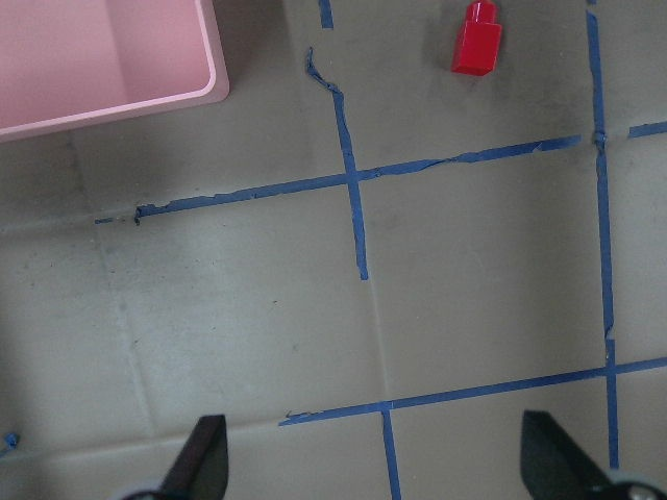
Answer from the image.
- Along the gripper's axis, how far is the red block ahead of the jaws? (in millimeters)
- about 275 mm
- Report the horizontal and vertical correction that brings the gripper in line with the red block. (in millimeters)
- 108 mm to the right, 205 mm up
